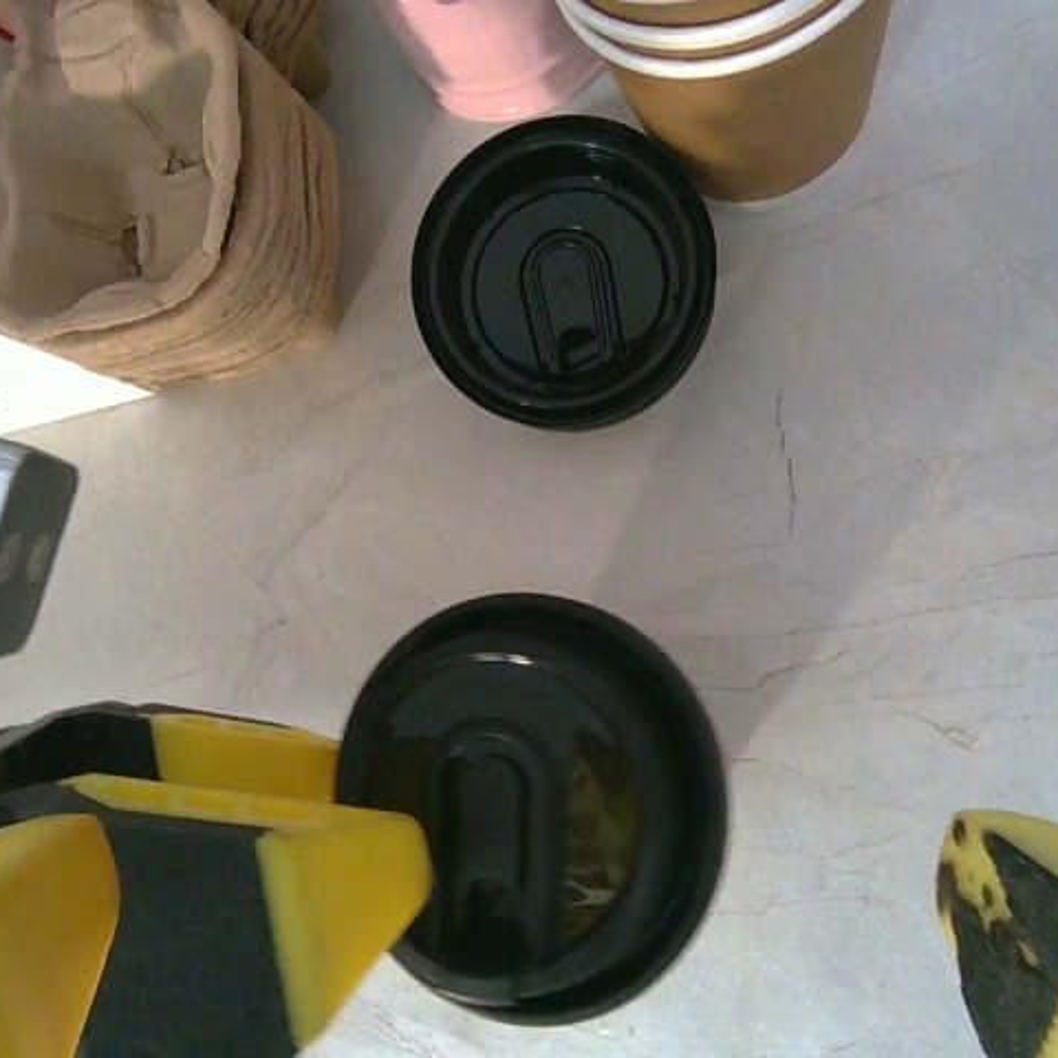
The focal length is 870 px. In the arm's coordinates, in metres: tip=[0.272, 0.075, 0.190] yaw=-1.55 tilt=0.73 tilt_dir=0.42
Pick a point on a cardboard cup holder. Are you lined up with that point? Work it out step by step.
Cardboard cup holder: pixel (148, 199)
Going straight down, the gripper lands at: (656, 794)
Error right in the picture: about -0.180 m
Error up in the picture: about 0.196 m
Picture right, in the arm's axes = (cos(yaw), sin(yaw)) = (cos(-1.55), sin(-1.55)) = (0.021, -1.000)
Picture up, in the arm's axes = (-sin(yaw), cos(yaw)) = (1.000, 0.021)
Move = error right * picture right + error up * picture up = -0.180 * (0.021, -1.000) + 0.196 * (1.000, 0.021) = (0.192, 0.184) m
Target = tip + move = (0.272, 0.075) + (0.192, 0.184) = (0.464, 0.259) m
Length of the move = sqrt(0.192^2 + 0.184^2) = 0.266 m
Lined up (within 0.02 m)? 0.266 >= 0.02, so no
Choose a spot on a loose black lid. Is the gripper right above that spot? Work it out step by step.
Loose black lid: pixel (565, 270)
Going straight down, the gripper lands at: (656, 794)
Error right in the picture: about -0.035 m
Error up in the picture: about 0.151 m
Picture right, in the arm's axes = (cos(yaw), sin(yaw)) = (cos(-1.55), sin(-1.55)) = (0.021, -1.000)
Picture up, in the arm's axes = (-sin(yaw), cos(yaw)) = (1.000, 0.021)
Move = error right * picture right + error up * picture up = -0.035 * (0.021, -1.000) + 0.151 * (1.000, 0.021) = (0.150, 0.038) m
Target = tip + move = (0.272, 0.075) + (0.150, 0.038) = (0.422, 0.113) m
Length of the move = sqrt(0.150^2 + 0.038^2) = 0.155 m
Lined up (within 0.02 m)? 0.155 >= 0.02, so no
